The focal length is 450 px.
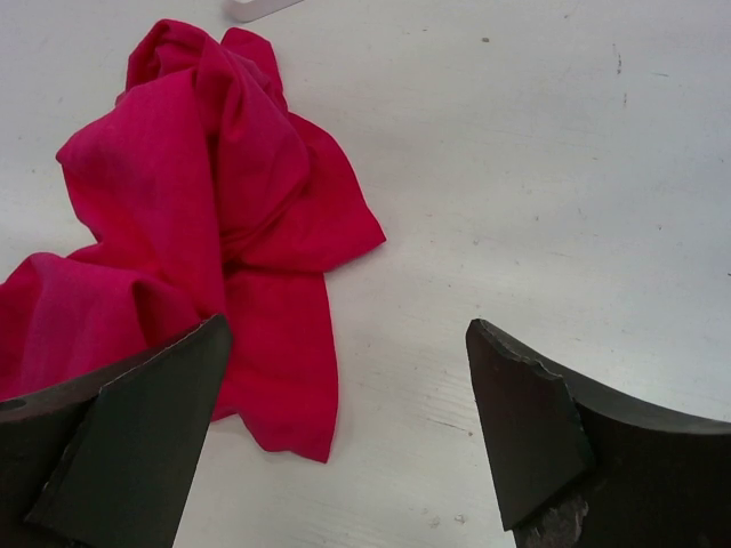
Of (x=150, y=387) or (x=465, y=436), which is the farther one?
(x=465, y=436)

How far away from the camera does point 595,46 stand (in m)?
0.373

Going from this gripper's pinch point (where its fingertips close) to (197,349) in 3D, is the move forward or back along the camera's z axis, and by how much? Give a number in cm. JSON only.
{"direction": "back", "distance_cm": 2.8}

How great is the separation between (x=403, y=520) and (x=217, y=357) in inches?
7.29

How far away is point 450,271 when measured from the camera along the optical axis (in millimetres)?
317

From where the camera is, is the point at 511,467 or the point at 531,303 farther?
the point at 531,303

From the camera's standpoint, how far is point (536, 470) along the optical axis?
92mm

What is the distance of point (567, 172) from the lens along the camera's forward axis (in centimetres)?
33.4

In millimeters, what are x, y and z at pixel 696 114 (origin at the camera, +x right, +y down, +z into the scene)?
(252, -127, 337)

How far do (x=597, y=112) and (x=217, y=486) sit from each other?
38.9 centimetres

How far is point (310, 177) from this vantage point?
1.068 feet

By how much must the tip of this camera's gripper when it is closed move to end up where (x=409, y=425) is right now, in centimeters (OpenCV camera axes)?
(3.4, 7.5, 13.3)

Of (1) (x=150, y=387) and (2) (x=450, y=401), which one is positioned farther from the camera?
(2) (x=450, y=401)

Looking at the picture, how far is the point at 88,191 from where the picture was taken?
27.6 cm

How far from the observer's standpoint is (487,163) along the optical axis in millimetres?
345

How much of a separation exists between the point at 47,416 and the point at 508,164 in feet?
1.100

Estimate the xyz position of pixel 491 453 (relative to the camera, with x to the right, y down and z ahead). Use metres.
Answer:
(0.036, 0.049, 0.126)

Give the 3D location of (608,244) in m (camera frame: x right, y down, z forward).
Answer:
(0.169, -0.025, 0.309)

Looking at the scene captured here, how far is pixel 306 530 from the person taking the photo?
0.268 metres

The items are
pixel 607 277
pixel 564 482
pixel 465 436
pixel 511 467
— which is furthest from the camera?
pixel 607 277

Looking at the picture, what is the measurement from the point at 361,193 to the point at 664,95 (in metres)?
0.252

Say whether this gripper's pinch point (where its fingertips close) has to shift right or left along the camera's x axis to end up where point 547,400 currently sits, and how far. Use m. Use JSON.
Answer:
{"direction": "right", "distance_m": 0.042}

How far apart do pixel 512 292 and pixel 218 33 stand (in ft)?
1.238

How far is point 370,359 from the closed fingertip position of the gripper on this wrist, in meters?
0.157

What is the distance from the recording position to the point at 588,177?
1.081 ft

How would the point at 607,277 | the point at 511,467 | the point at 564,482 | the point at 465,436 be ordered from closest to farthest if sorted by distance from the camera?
the point at 564,482 < the point at 511,467 < the point at 465,436 < the point at 607,277

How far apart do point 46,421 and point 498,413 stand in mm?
100
